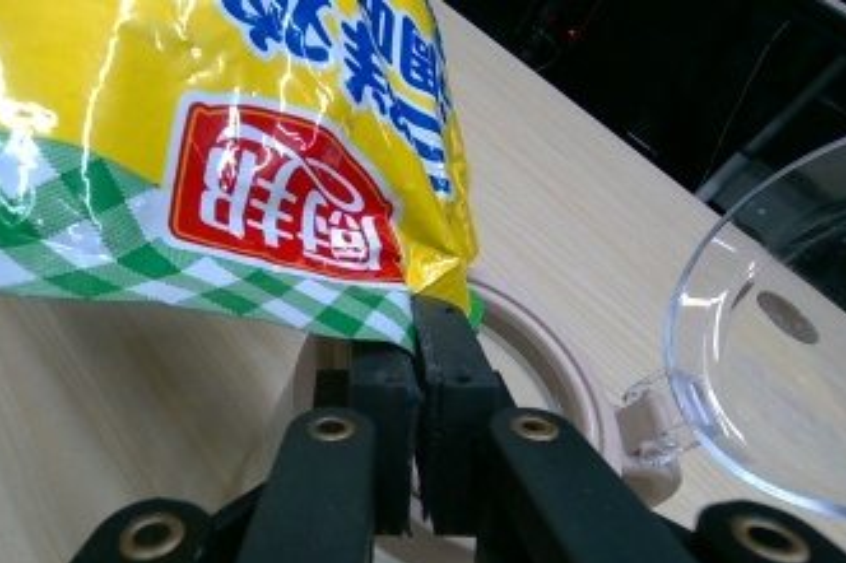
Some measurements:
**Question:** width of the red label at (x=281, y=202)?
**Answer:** I'd say 0.023 meters.

